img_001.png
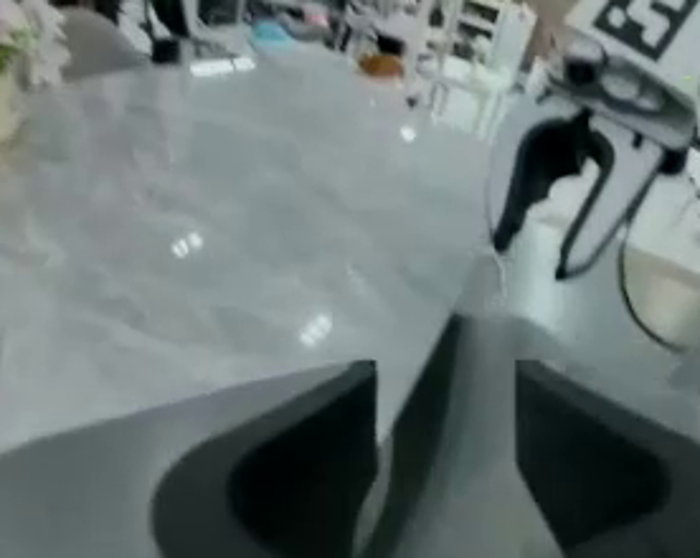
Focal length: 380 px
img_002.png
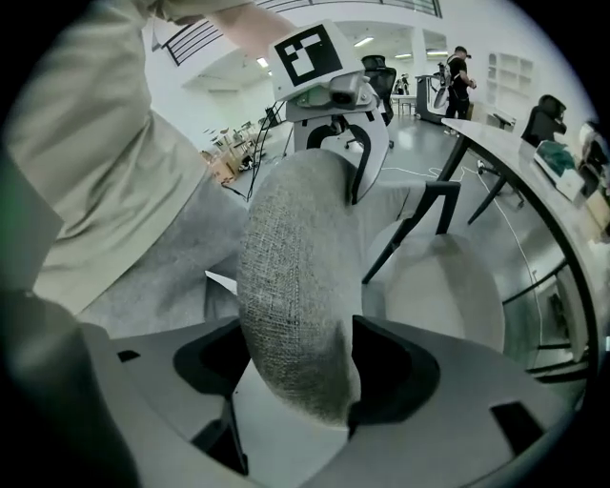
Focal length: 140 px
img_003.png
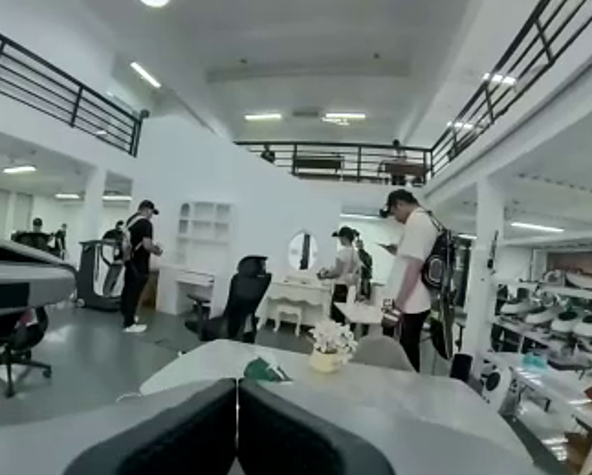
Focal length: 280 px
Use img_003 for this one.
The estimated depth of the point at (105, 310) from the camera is 349.6 centimetres.
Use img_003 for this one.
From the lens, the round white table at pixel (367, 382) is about 103.4 centimetres away.
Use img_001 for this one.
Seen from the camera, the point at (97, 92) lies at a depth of 55.4 centimetres.
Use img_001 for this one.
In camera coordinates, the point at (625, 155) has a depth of 17.9 centimetres.
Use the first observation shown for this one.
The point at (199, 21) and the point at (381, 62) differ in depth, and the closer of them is the point at (381, 62).
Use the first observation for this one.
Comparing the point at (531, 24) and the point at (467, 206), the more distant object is the point at (531, 24).
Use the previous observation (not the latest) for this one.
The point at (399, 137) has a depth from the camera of 173.1 centimetres.
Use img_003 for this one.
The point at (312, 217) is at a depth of 448.0 centimetres.
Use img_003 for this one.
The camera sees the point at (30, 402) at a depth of 113.6 centimetres.
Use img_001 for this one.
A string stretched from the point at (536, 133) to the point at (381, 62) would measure 234.8 centimetres.
